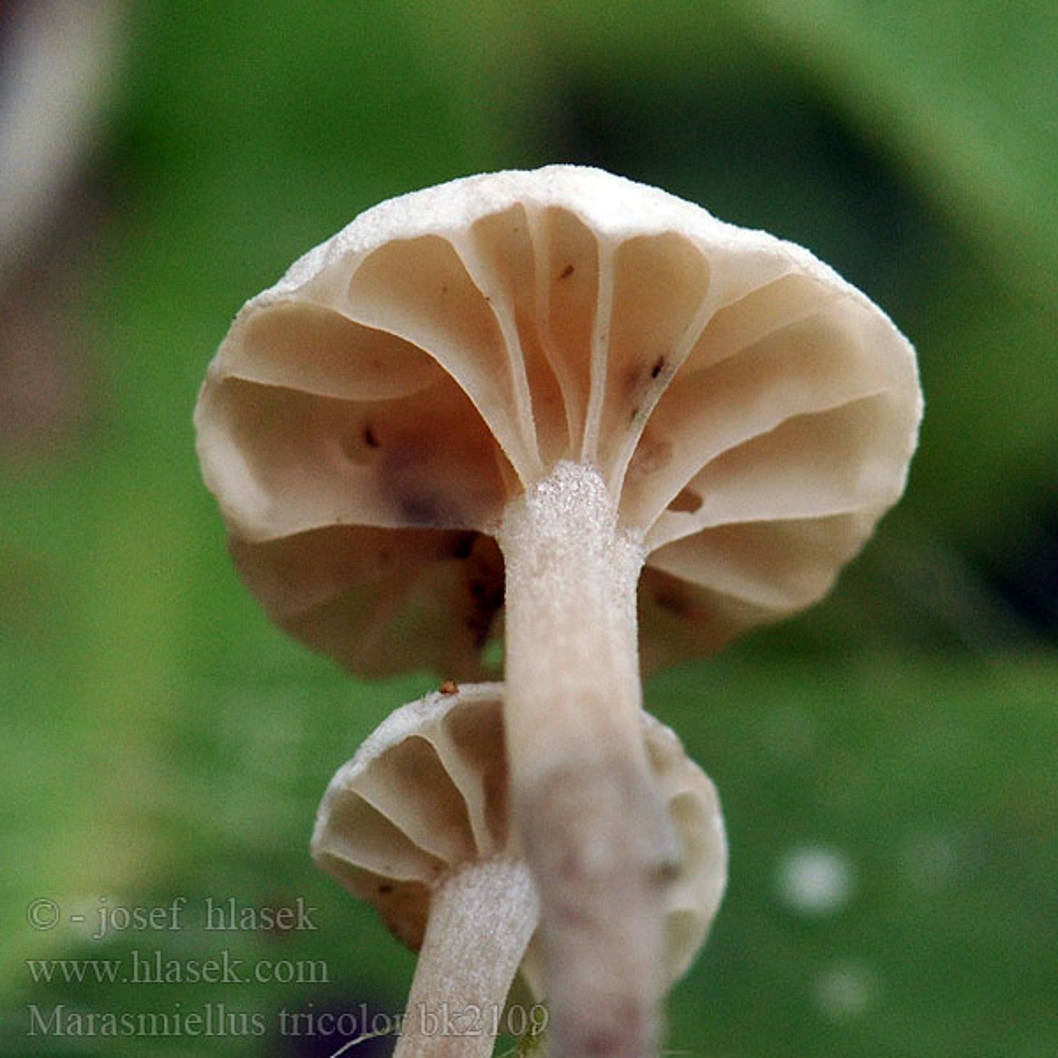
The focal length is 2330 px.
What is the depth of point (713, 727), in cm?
5.3
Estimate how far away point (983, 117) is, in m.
0.052
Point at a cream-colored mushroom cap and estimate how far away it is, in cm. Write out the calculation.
Position in the image: (540, 383)
Edges: (201, 436), (916, 388)
Size in the image = sqrt((916 - 201)^2 + (436 - 388)^2) = 717 px
Real size ≈ 1.2 cm
Distance = focal length * real size / size in the image = 2330 * 1.2 / 717 = 3.9 cm
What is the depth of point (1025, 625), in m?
0.058
